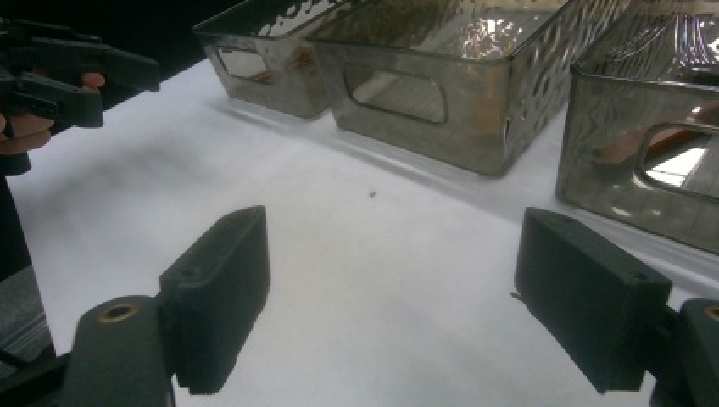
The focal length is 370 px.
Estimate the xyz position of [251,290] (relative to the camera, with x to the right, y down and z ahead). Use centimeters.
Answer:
(-2.3, 1.9, 8.0)

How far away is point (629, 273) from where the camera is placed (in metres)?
0.064

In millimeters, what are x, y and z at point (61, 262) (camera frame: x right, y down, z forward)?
(-218, 43, 268)

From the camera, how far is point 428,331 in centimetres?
16.8

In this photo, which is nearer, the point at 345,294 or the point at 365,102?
the point at 345,294

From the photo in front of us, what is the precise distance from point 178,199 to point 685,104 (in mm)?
308

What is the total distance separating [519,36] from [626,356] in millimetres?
360

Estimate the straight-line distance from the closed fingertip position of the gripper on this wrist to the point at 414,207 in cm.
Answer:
11.6

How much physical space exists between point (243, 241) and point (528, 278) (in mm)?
67

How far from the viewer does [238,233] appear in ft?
0.256

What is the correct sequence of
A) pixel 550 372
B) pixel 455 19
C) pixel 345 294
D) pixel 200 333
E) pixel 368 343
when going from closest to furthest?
pixel 200 333, pixel 550 372, pixel 368 343, pixel 345 294, pixel 455 19

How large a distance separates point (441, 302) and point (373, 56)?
0.150 m

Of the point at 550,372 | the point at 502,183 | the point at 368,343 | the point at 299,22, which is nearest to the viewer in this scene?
the point at 550,372

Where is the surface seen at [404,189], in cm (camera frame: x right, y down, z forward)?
(3.0, -0.9, 24.0)

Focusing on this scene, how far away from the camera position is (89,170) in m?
0.364

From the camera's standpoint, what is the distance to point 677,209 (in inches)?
6.20

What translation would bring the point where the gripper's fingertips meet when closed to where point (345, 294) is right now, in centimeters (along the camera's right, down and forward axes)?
(-1.6, 4.1, 8.0)

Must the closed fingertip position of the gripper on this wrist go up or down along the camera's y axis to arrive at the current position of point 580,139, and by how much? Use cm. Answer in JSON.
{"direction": "up", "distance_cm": 3.6}

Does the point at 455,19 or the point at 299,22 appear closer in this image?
the point at 455,19

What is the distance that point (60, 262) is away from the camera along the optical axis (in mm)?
269

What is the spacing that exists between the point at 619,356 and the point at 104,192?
0.380 m

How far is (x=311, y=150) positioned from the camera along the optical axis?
0.981ft

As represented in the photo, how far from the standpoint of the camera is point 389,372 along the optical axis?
159mm

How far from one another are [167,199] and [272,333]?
0.171 m

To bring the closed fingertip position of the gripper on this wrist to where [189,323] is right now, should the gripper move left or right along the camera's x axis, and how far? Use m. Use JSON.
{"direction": "left", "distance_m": 0.038}

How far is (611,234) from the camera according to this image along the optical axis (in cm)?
18.0
